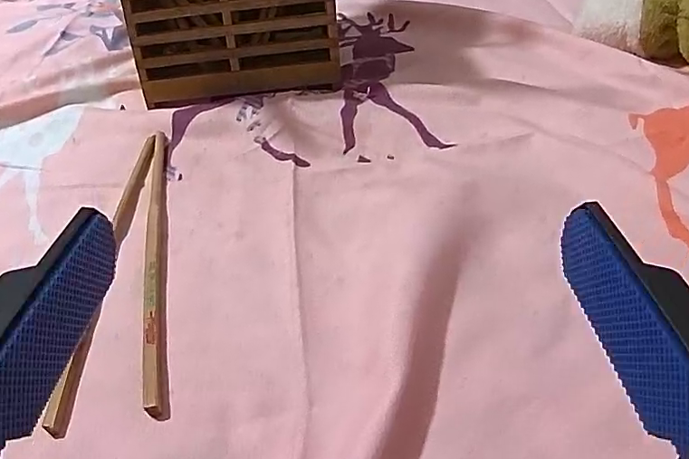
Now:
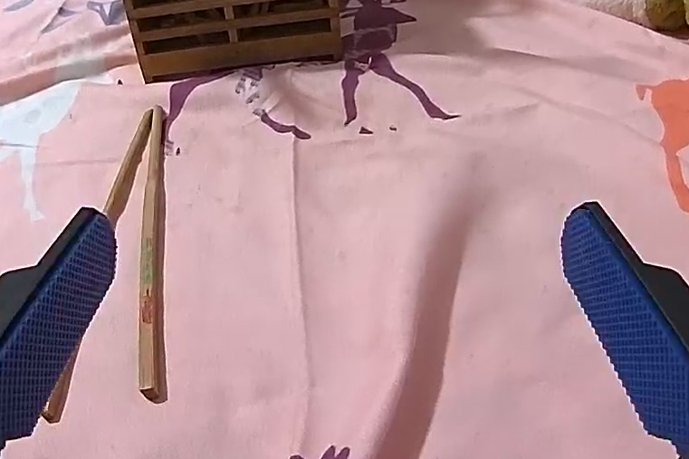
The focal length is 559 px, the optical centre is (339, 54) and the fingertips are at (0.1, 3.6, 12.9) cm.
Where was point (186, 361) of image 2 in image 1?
[188, 381]
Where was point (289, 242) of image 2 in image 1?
[288, 267]
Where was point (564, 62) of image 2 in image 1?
[558, 92]
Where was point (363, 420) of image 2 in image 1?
[360, 438]
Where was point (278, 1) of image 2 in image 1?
[279, 31]
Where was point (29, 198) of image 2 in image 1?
[33, 220]
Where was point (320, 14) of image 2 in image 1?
[320, 43]
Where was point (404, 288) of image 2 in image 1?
[400, 312]
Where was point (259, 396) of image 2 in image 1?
[259, 415]
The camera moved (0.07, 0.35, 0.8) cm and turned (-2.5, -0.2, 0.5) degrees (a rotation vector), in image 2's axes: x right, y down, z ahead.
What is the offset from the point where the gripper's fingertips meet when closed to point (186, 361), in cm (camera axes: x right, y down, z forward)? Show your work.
Match in image 1: (188, 381)
Lens distortion: too large to triangulate
Depth by eye ≈ 17.9 cm
Right of the camera ≈ -5.7 cm
Down from the camera ≈ 11.4 cm
From the fingertips = (right, down, depth) − fingertips = (-5.7, 11.4, 17.9) − (0.1, 3.6, 12.9) = (-5.8, 7.8, 5.0) cm
Between the fingers? no
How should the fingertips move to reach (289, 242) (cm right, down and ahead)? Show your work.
Match in image 1: (288, 267)
Lens distortion: small
With the camera's turn undone = (288, 267) rotated by (2.5, 0.2, -0.5) degrees = (292, 240)
Shift in x = 292 − 289 = 3 px, too small to triangulate
Depth by eye ≈ 23.3 cm
Right of the camera ≈ -2.2 cm
Down from the camera ≈ 8.2 cm
From the fingertips = (right, down, depth) − fingertips = (-2.2, 8.2, 23.3) − (0.1, 3.6, 12.9) = (-2.3, 4.6, 10.4) cm
Between the fingers? no
